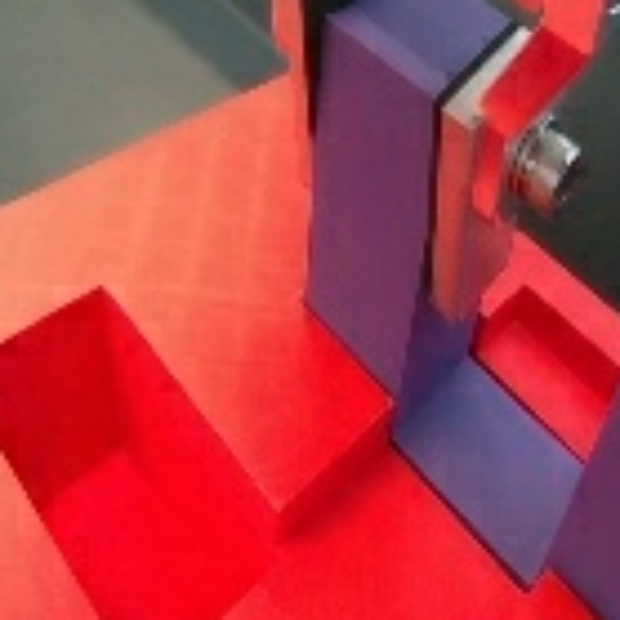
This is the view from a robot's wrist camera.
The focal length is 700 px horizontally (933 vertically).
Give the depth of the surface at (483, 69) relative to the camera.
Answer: ~12.5 cm.
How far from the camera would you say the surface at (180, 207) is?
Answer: ~18.3 cm.
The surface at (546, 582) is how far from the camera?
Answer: ~12.9 cm.
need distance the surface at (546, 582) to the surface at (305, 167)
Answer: ~8.2 cm.
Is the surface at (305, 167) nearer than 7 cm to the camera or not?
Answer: Nope.
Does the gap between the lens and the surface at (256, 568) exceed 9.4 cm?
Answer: Yep.
